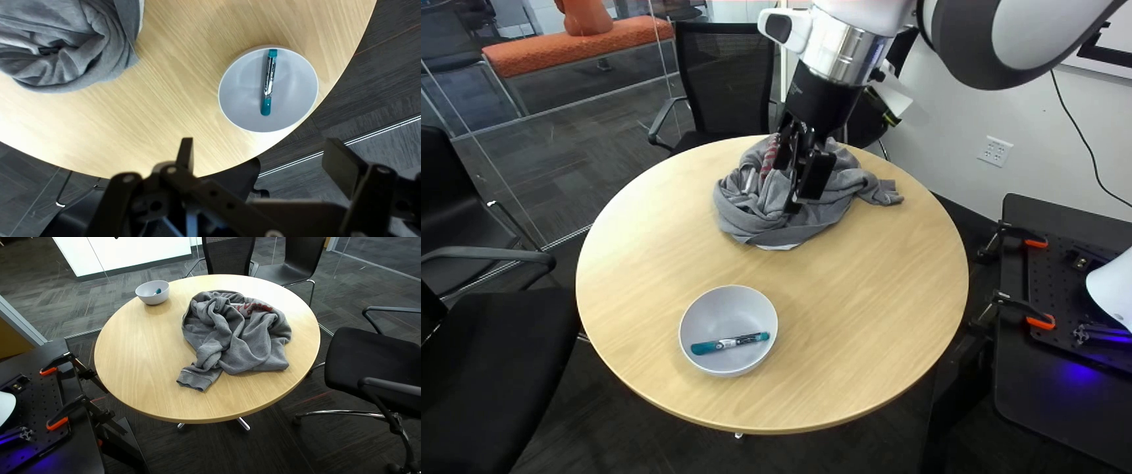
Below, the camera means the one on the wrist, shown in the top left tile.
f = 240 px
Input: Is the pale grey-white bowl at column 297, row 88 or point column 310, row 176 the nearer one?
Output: The pale grey-white bowl at column 297, row 88
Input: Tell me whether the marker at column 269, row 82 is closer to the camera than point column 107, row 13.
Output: No
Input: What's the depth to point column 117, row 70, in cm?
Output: Roughly 42.6 centimeters
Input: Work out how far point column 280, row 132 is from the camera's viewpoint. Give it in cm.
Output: Roughly 54.6 centimeters
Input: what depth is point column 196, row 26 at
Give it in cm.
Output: Roughly 41.3 centimeters
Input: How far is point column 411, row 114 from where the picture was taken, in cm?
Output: Roughly 135.0 centimeters
